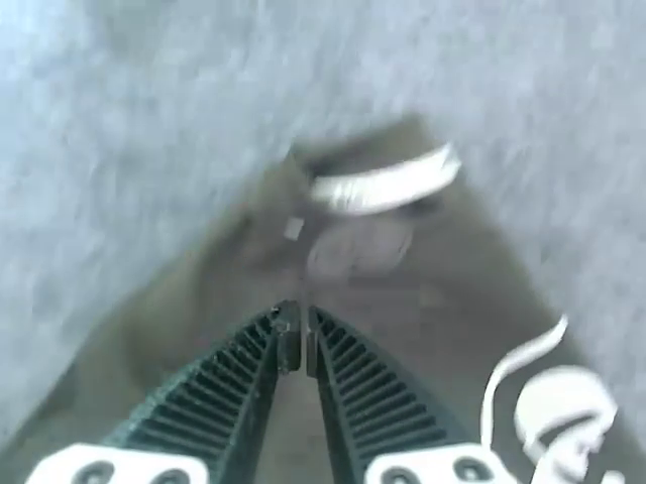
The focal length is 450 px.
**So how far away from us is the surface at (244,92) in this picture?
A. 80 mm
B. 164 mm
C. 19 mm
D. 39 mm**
B

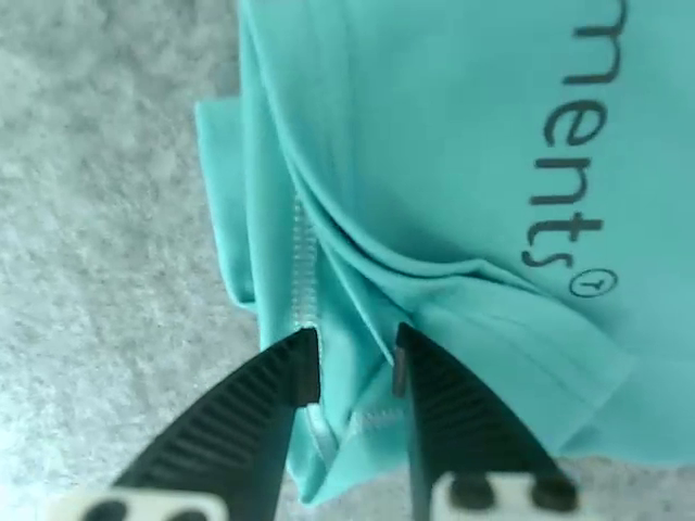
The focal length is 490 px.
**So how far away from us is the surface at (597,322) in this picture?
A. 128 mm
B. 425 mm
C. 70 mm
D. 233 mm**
A

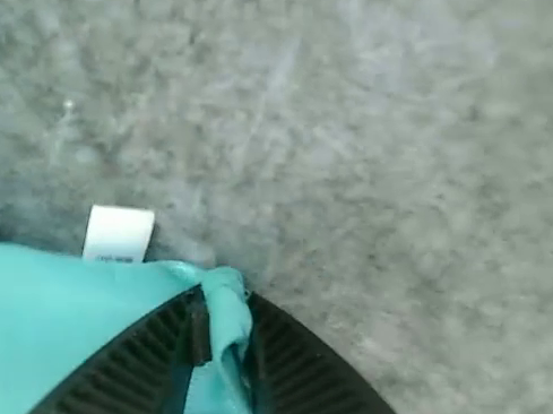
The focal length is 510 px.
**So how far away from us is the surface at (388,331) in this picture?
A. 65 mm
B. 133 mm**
B

